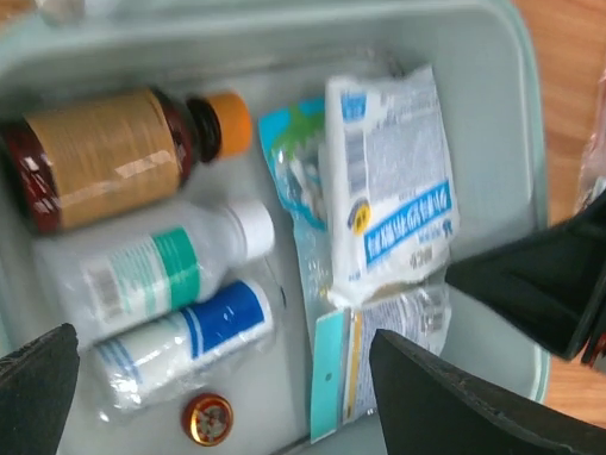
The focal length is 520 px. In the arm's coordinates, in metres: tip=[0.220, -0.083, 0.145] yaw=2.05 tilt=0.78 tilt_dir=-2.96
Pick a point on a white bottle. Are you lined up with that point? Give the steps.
White bottle: pixel (125, 269)
Going straight down, the gripper lands at: (175, 294)
Offset right in the image: about -0.021 m
Offset up in the image: about 0.011 m
Image right, in the arm's axes = (cos(yaw), sin(yaw)) = (cos(2.05), sin(2.05)) = (-0.461, 0.887)
Image up, in the arm's axes = (-sin(yaw), cos(yaw)) = (-0.887, -0.461)
Move = offset right * image right + offset up * image up = -0.021 * (-0.461, 0.887) + 0.011 * (-0.887, -0.461) = (0.000, -0.024) m
New position = tip + move = (0.220, -0.083) + (0.000, -0.024) = (0.220, -0.107) m
Distance to move = sqrt(0.000^2 + (-0.024)^2) = 0.024 m
Lined up (within 0.02 m)? 0.024 >= 0.02, so no
